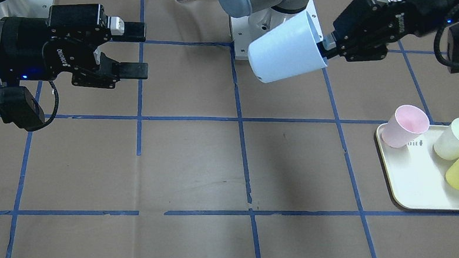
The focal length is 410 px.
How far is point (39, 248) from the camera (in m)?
0.807
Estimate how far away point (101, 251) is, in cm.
80.6
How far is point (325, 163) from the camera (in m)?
0.936
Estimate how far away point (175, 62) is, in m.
1.058
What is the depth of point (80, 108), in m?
0.979
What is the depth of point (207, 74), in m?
1.041
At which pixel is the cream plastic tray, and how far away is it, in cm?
(415, 174), 92.8 cm
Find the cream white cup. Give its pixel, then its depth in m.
(453, 140), 0.895 m
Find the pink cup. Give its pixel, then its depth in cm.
(408, 122), 94.2 cm
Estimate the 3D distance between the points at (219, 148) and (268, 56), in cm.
44.0
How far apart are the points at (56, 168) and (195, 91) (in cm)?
38.4
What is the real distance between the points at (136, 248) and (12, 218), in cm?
26.1
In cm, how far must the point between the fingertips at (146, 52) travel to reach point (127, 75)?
5.2
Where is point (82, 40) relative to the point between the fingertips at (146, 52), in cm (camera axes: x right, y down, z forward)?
-7.2, -0.7, -3.1
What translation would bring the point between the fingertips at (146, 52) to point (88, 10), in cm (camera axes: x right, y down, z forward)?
-5.8, -2.8, -6.8
